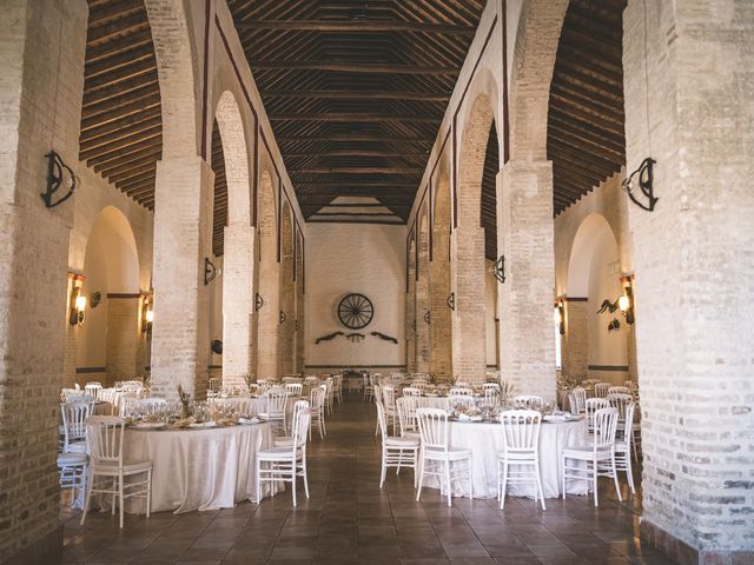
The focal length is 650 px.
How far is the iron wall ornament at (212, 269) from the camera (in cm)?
838.3
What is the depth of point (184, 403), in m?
6.297
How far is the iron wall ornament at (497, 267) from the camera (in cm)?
865.6
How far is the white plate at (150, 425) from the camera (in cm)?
597.7
